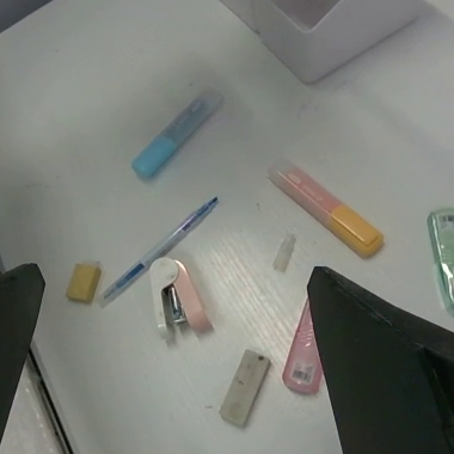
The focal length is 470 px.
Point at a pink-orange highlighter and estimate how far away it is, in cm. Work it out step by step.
Position in the image: (336, 215)
Edge pixels: (273, 166), (378, 250)
Span in pixels = √((378 - 273)² + (250 - 166)²) = 134 px
Physical span ≈ 11.7 cm
Depth = focal length · physical span / span in pixels = 470 · 11.7 / 134 = 41.0 cm
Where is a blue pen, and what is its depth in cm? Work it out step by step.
Position in the image: (160, 250)
Edge pixels: (100, 302), (218, 199)
Span in pixels = √((218 - 100)² + (302 - 199)²) = 157 px
Physical span ≈ 14.3 cm
Depth = focal length · physical span / span in pixels = 470 · 14.3 / 157 = 42.8 cm
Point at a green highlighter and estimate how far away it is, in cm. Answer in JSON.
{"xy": [447, 224], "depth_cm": 37.0}
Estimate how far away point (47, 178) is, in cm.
50.2
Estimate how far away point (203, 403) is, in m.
0.366
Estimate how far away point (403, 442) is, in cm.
8.4
